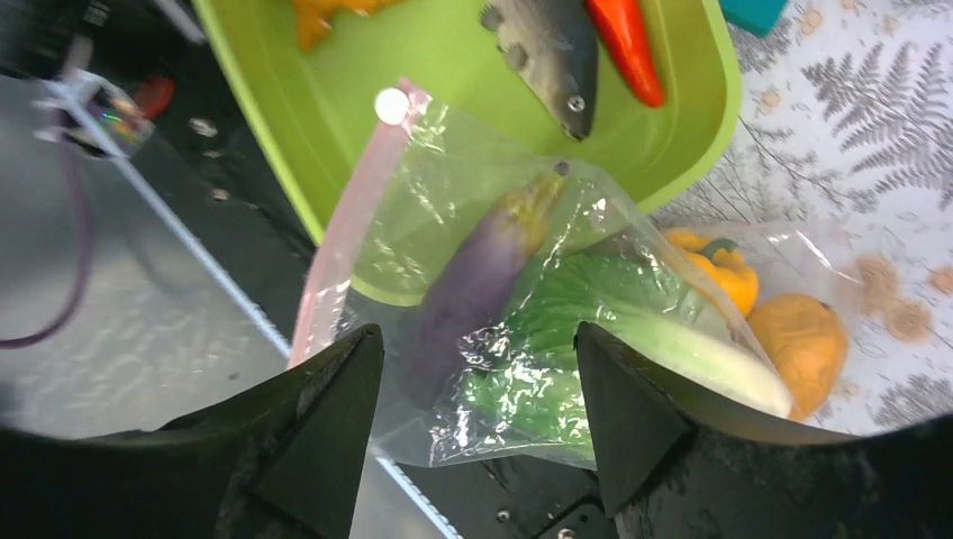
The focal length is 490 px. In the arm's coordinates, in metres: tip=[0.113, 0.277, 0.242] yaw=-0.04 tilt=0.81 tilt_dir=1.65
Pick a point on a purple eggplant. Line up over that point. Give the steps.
Purple eggplant: pixel (464, 302)
Where the gripper would land: (504, 299)
Error right in the image ≈ -0.019 m
Error up in the image ≈ -0.002 m
Image right, in the arm's axes = (cos(yaw), sin(yaw)) = (cos(-0.04), sin(-0.04)) = (0.999, -0.040)
Image up, in the arm's axes = (-sin(yaw), cos(yaw)) = (0.040, 0.999)
Move = error right × image right + error up × image up = -0.019 × (0.999, -0.040) + (-0.002) × (0.040, 0.999) = (-0.019, -0.001) m
Target = tip + move = (0.113, 0.277) + (-0.019, -0.001) = (0.094, 0.276) m
Length of the move = √((-0.019)² + (-0.001)²) = 0.019 m
Lined up before the move (within 0.02 m)? 0.019 < 0.02, so yes
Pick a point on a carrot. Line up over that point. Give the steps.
Carrot: pixel (626, 30)
Where the gripper would land: (504, 299)
Error right in the image ≈ 0.073 m
Error up in the image ≈ 0.170 m
Image right, in the arm's axes = (cos(yaw), sin(yaw)) = (cos(-0.04), sin(-0.04)) = (0.999, -0.040)
Image up, in the arm's axes = (-sin(yaw), cos(yaw)) = (0.040, 0.999)
Move = error right × image right + error up × image up = 0.073 × (0.999, -0.040) + 0.170 × (0.040, 0.999) = (0.080, 0.167) m
Target = tip + move = (0.113, 0.277) + (0.080, 0.167) = (0.193, 0.444) m
Length of the move = √(0.080² + 0.167²) = 0.185 m
Lined up before the move (within 0.02 m)? 0.185 ≥ 0.02, so no
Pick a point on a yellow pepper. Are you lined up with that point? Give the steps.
Yellow pepper: pixel (713, 253)
Where the gripper would land: (504, 299)
Error right in the image ≈ 0.125 m
Error up in the image ≈ 0.020 m
Image right, in the arm's axes = (cos(yaw), sin(yaw)) = (cos(-0.04), sin(-0.04)) = (0.999, -0.040)
Image up, in the arm's axes = (-sin(yaw), cos(yaw)) = (0.040, 0.999)
Move = error right × image right + error up × image up = 0.125 × (0.999, -0.040) + 0.020 × (0.040, 0.999) = (0.126, 0.015) m
Target = tip + move = (0.113, 0.277) + (0.126, 0.015) = (0.239, 0.292) m
Length of the move = √(0.126² + 0.015²) = 0.127 m
Lined up (within 0.02 m)? 0.127 ≥ 0.02, so no
